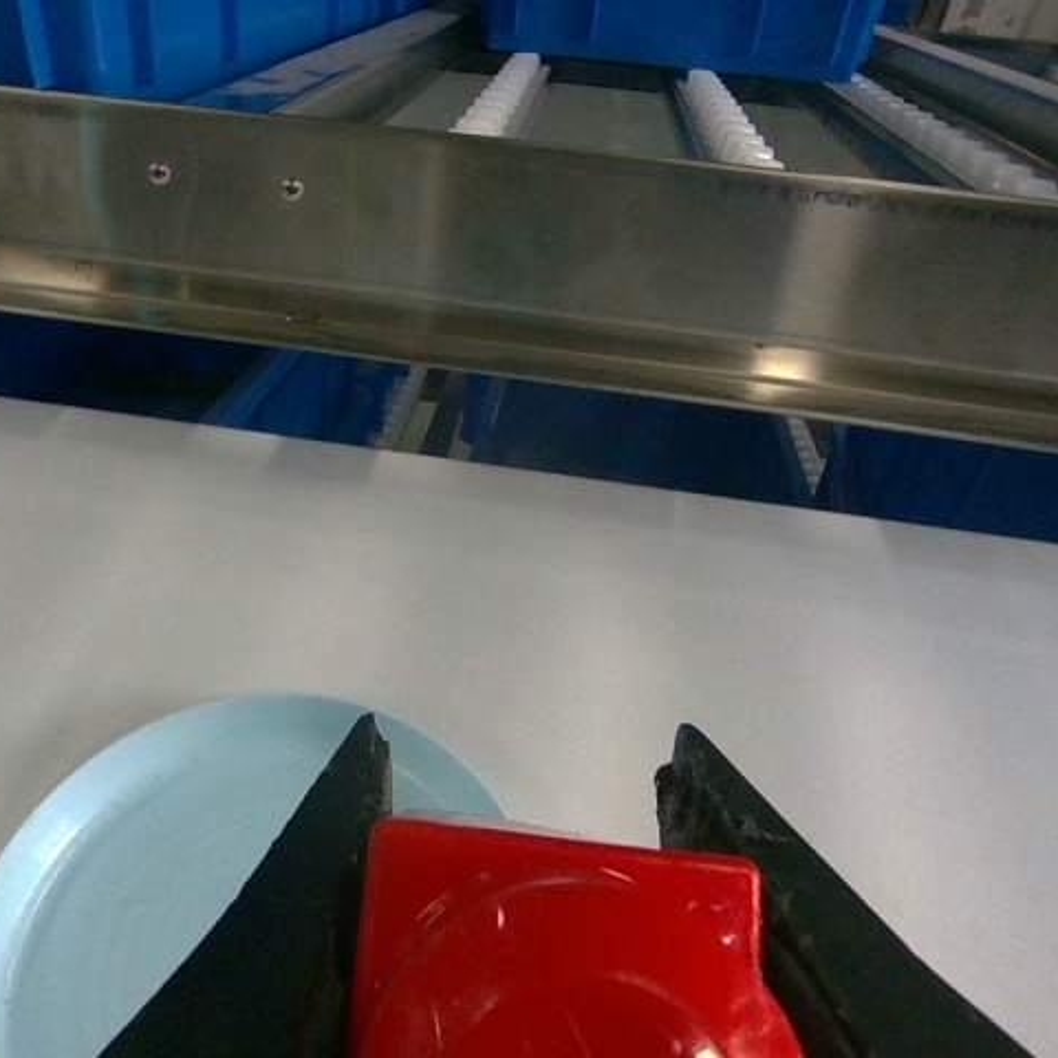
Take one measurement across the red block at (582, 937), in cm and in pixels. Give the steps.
Actual size: about 3.1 cm
Endpoints: (358, 937), (761, 937)
Size in pixels = 761 - 358 = 403 px
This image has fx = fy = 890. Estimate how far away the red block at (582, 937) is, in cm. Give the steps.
Distance from the camera = focal length * actual size / size in pixels = 890 * 3.1 / 403 = 6.8 cm
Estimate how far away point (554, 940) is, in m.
0.064
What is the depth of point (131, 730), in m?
0.345
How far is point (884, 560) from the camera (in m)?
0.440
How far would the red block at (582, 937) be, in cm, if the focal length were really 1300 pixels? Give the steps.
Distance from the camera = focal length * actual size / size in pixels = 1300 * 3.1 / 403 = 10.0 cm
